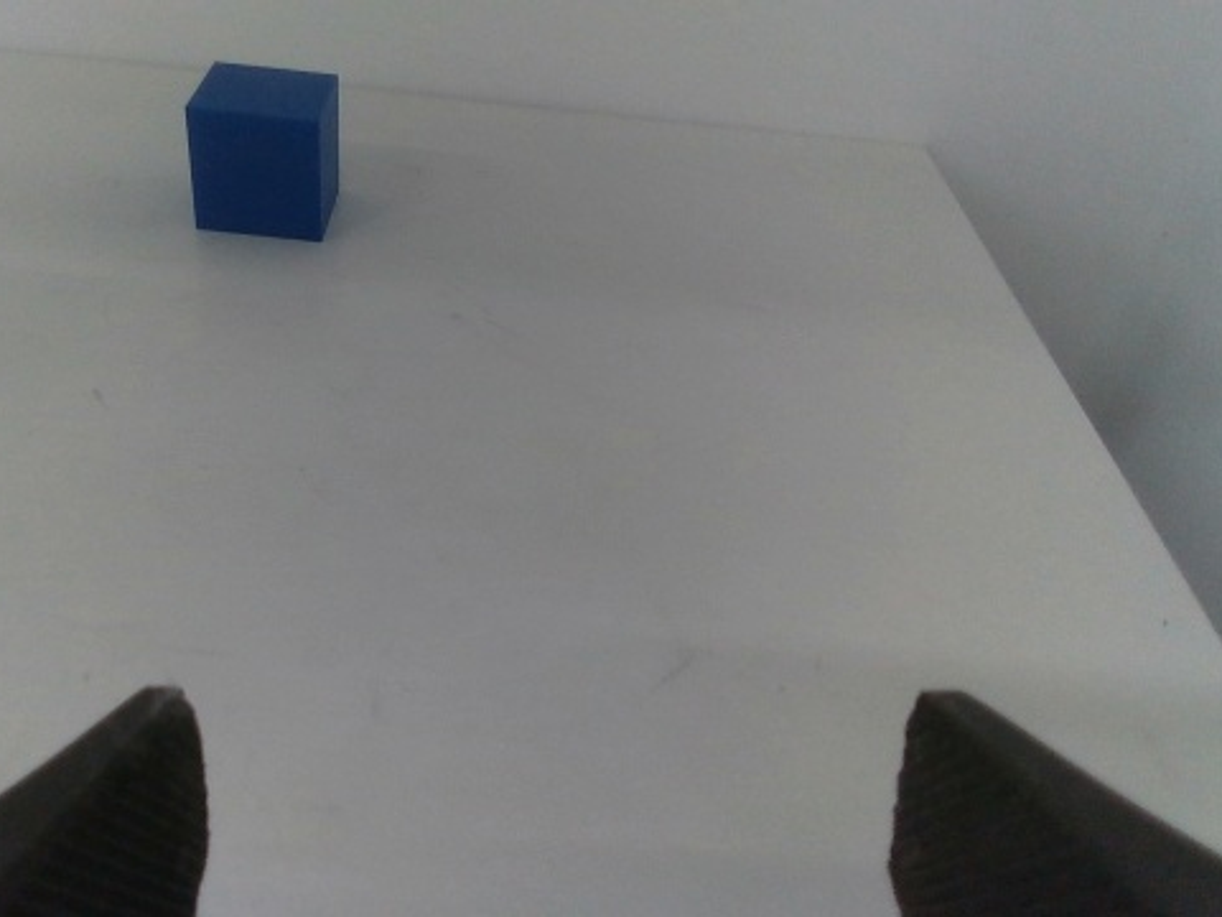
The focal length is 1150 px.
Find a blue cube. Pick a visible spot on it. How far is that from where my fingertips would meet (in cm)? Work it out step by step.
Where the fingertips would meet: pixel (550, 775), depth ≈ 11.9 cm
Blue cube: pixel (260, 110), depth ≈ 44.1 cm
Forward = object depth − fingertip depth = 44.1 − 11.9 = 32.2 cm
Right of the fingertips ≈ -9.1 cm
Down from the fingertips ≈ -16.7 cm
Distance = √(forward² + right² + down²) = √(32.2² + (-9.1)² + (-16.7)²) = 37.4 cm
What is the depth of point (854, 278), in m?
0.497
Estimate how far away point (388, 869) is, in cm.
25.4
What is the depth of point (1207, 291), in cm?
56.7
